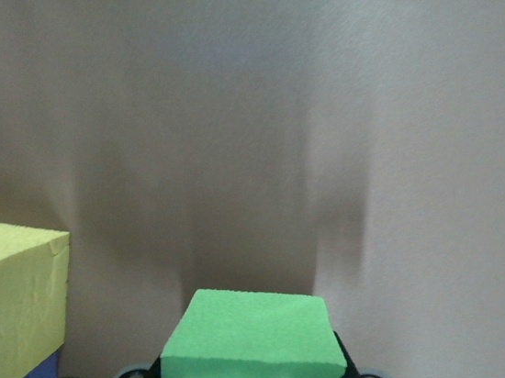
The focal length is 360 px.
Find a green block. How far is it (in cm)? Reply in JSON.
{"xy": [254, 361], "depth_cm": 11.2}
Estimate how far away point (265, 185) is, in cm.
18.0
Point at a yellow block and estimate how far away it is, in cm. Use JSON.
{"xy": [26, 259], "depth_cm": 15.4}
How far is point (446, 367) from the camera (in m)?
0.197
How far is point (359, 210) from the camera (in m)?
0.183
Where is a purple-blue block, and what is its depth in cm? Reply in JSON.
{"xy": [44, 373], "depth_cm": 18.7}
